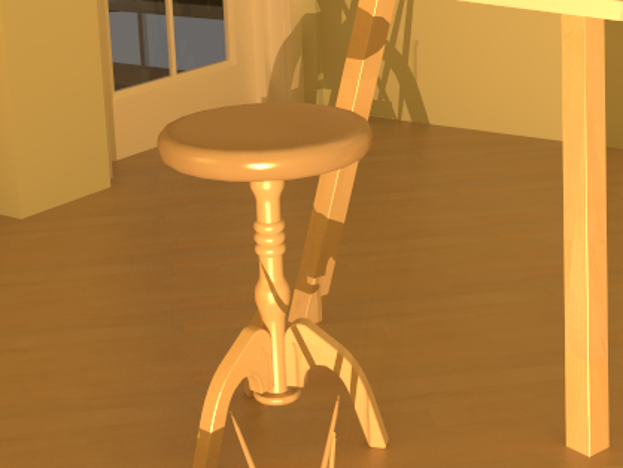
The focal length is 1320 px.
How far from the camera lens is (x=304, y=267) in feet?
8.99

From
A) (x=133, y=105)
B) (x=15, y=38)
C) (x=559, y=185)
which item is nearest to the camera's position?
(x=15, y=38)

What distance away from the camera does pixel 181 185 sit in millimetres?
3776

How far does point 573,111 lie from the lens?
85.7 inches

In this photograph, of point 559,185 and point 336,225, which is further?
point 559,185

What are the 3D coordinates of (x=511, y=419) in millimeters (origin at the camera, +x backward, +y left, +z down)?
(-2336, -347, 319)

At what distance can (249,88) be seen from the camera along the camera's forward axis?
4537mm

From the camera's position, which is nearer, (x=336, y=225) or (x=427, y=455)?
(x=427, y=455)

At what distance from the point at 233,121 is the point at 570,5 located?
0.58m

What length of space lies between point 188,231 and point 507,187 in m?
0.90

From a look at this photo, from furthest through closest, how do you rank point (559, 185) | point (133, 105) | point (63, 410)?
point (133, 105) > point (559, 185) > point (63, 410)

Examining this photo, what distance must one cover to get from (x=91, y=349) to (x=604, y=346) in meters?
1.04

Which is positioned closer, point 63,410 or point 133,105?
point 63,410

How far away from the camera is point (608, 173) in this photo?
147 inches

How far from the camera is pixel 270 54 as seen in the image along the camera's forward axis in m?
4.53

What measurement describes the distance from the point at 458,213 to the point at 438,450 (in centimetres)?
128

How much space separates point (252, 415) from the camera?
239cm

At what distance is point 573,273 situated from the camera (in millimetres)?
2201

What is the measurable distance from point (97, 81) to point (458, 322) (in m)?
1.42

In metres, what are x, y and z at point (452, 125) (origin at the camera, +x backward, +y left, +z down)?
(-4.31, -0.46, -0.35)

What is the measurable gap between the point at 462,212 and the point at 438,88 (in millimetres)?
945

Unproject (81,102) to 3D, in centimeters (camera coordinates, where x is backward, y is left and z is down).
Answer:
(-364, 64, -37)

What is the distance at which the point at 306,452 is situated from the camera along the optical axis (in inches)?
88.5
